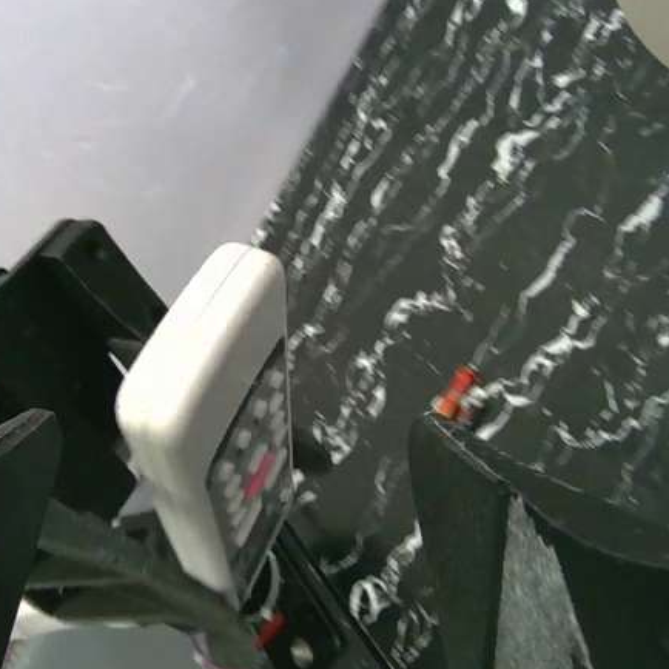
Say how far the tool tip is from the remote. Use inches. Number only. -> 0.3
